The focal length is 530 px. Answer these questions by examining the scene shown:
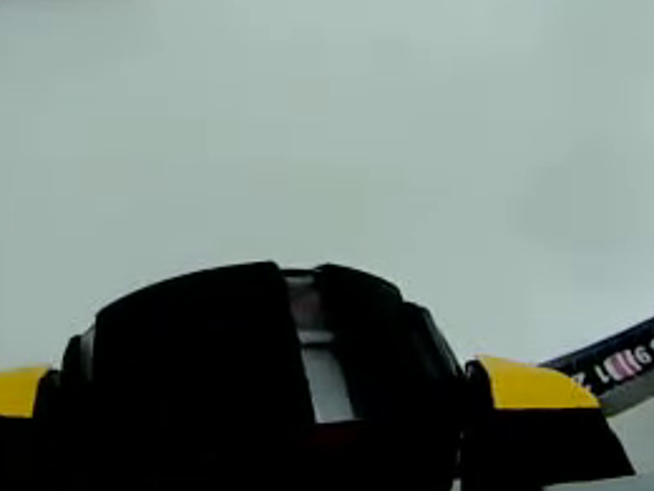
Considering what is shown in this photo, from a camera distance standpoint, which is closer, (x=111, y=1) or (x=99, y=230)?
(x=99, y=230)

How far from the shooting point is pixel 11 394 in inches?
3.31

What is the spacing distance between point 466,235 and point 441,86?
11.2 centimetres

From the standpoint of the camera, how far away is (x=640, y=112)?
0.302m

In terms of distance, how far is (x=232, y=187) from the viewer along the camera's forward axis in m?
0.226

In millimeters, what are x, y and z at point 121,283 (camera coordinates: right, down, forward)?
(-75, 16, 187)

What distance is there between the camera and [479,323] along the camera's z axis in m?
0.196

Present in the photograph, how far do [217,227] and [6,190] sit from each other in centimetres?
10.1

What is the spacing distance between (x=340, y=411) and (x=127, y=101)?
0.756ft

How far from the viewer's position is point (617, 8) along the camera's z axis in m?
0.423

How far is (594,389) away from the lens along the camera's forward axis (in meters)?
0.166

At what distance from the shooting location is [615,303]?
20.7 centimetres

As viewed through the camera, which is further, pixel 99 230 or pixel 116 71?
pixel 116 71

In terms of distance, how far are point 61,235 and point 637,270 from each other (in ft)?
0.830

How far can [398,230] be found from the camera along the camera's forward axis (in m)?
0.221

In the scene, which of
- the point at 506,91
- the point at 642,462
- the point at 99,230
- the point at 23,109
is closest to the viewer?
the point at 642,462

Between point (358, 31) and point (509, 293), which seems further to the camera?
point (358, 31)

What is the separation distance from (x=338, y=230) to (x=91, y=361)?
140mm

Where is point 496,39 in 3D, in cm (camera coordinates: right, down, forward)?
(12.4, -14.1, 34.4)

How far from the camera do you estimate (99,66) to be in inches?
10.86

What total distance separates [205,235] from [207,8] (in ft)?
0.680

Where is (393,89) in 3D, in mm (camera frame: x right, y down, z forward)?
(38, -87, 289)

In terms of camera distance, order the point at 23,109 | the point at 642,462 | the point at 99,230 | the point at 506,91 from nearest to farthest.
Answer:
1. the point at 642,462
2. the point at 99,230
3. the point at 23,109
4. the point at 506,91
